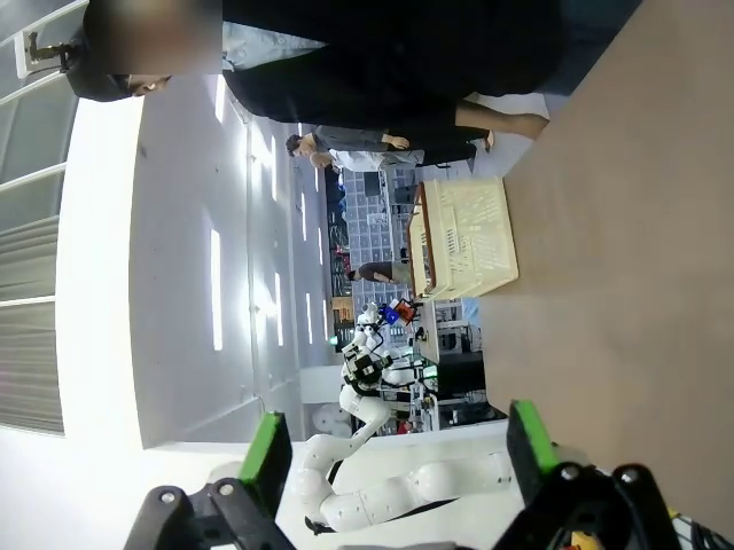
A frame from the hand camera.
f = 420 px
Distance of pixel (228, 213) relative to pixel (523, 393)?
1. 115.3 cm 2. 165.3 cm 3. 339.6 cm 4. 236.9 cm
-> 3
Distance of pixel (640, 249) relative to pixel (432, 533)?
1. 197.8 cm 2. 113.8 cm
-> 1
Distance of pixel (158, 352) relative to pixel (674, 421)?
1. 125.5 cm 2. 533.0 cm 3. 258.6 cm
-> 3
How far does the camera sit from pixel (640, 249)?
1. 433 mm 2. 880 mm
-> 1
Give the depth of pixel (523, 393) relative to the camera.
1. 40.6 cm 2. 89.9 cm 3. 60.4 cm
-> 2
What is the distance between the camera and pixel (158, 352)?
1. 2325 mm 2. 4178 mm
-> 1
